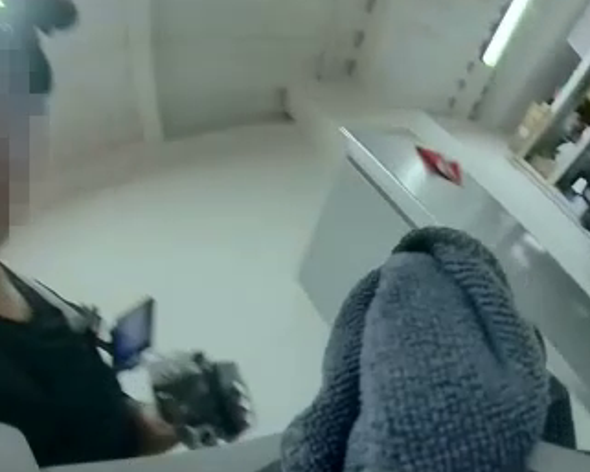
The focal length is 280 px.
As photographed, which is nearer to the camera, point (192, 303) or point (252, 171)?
point (192, 303)

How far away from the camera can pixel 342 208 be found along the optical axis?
2.318ft

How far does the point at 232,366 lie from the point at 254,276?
78.5 centimetres

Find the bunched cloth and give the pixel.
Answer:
[427, 388]

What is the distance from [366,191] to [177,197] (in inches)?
42.31

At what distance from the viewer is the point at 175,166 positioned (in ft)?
5.22

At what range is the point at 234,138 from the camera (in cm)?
180.5

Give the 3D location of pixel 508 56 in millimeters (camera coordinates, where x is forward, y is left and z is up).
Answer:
(2099, -1955, 2013)

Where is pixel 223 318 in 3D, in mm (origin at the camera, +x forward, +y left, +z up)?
(982, 257, -276)

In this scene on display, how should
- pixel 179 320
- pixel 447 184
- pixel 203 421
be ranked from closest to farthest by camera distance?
pixel 203 421 < pixel 447 184 < pixel 179 320

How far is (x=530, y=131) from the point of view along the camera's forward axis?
1.90 m

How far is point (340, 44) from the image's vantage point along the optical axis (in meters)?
1.82

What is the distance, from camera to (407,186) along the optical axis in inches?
21.23

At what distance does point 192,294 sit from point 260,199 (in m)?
0.57

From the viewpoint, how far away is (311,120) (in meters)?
1.75

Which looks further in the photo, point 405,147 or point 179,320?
point 179,320

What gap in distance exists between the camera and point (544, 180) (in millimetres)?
1838

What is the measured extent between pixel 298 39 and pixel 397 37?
805 millimetres
